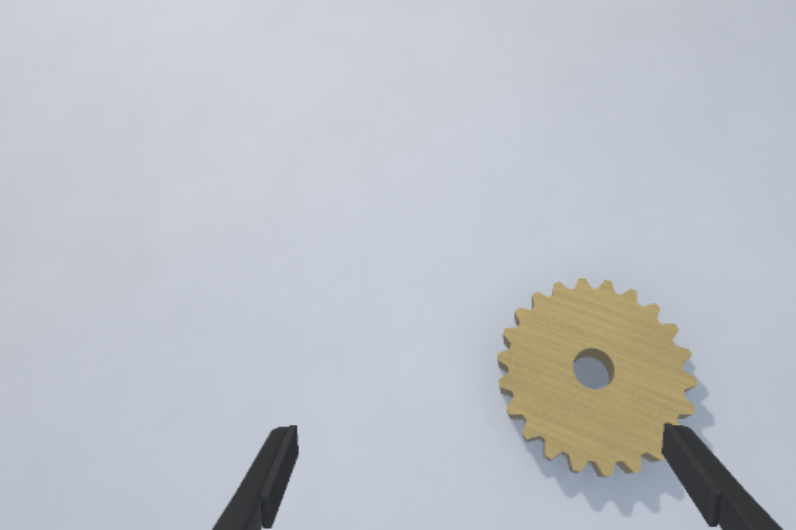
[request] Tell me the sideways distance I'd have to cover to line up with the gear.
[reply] Right 4.9 centimeters.
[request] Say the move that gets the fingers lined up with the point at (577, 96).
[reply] Right 5.1 centimeters, up 7.0 centimeters.
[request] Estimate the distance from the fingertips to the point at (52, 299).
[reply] 19.2 centimeters.
